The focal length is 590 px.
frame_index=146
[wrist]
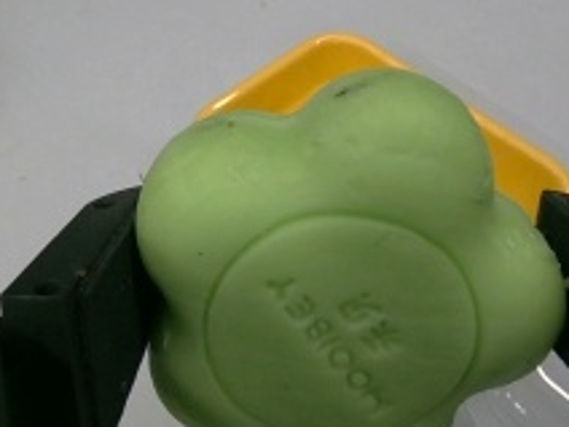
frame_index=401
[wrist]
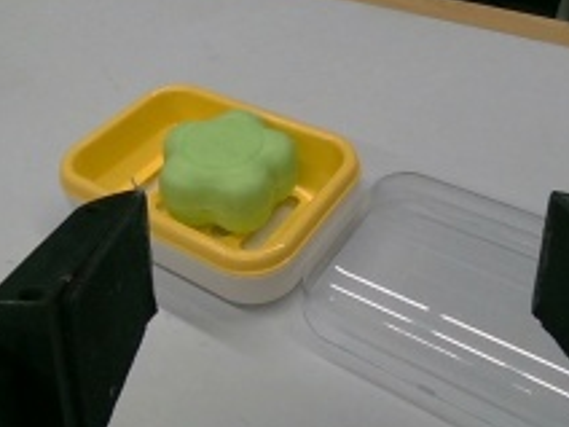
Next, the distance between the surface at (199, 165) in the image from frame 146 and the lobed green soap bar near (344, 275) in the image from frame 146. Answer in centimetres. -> approx. 2.2 centimetres
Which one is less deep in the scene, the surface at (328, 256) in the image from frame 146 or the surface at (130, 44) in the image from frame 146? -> the surface at (328, 256) in the image from frame 146
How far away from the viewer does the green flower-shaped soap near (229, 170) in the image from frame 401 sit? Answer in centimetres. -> approx. 25.5 centimetres
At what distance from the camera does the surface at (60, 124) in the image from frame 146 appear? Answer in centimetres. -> approx. 27.2 centimetres
